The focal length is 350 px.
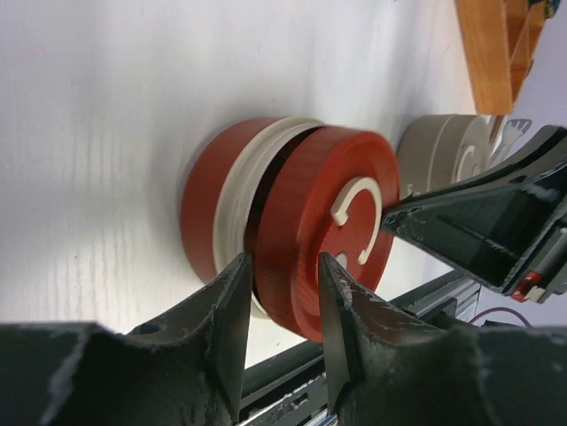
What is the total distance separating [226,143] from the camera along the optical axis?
0.18m

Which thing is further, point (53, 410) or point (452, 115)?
point (452, 115)

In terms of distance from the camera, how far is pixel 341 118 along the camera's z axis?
0.915ft

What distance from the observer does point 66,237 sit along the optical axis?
148mm

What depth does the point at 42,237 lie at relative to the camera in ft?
0.46

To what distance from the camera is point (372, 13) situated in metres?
0.28

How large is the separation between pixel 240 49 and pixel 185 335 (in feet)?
0.57

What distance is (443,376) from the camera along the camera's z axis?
0.107ft

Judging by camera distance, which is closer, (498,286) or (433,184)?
(498,286)

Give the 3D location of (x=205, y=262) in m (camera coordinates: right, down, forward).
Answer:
(-0.043, 0.026, 0.179)

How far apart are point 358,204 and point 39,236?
0.14m

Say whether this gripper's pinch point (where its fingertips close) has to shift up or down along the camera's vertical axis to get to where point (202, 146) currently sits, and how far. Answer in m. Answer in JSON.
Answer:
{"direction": "up", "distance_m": 0.055}

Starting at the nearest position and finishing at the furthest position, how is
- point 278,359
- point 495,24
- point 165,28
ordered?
point 165,28 → point 278,359 → point 495,24

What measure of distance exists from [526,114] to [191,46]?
30.38 inches

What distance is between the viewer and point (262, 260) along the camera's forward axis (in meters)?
0.15

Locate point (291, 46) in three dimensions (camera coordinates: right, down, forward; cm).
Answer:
(0.2, -10.7, 22.4)

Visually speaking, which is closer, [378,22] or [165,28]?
[165,28]

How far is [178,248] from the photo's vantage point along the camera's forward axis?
19.0cm

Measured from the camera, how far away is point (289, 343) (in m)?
0.29

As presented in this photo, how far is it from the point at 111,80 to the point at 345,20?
0.18 metres

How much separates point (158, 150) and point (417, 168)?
0.26m

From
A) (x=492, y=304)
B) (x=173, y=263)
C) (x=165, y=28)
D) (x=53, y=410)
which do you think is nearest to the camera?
(x=53, y=410)

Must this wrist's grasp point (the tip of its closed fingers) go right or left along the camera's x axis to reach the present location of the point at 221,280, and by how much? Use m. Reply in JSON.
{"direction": "left", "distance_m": 0.018}

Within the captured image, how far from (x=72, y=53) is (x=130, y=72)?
0.077ft

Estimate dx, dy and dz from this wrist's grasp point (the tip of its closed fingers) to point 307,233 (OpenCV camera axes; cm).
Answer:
(1.1, -1.0, 0.3)

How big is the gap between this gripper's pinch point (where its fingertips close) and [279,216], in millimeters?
17

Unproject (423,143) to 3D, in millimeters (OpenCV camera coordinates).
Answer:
(133, -68, 339)
